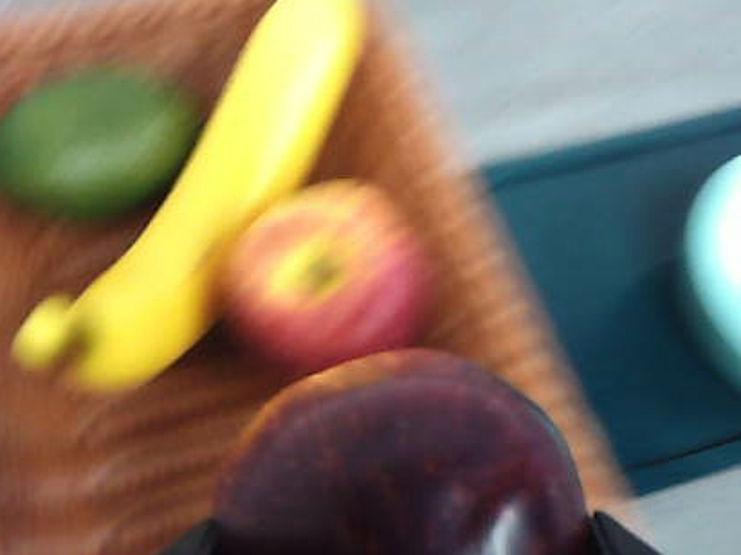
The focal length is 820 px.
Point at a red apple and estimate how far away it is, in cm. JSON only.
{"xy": [329, 278], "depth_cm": 27.2}
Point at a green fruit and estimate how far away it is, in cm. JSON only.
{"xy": [89, 145], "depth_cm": 30.0}
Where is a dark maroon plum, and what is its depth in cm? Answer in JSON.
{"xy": [401, 514], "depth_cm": 9.9}
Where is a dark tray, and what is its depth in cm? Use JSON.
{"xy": [594, 211], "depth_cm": 37.8}
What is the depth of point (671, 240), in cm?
37.8
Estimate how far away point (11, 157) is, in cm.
30.4
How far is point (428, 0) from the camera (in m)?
0.421
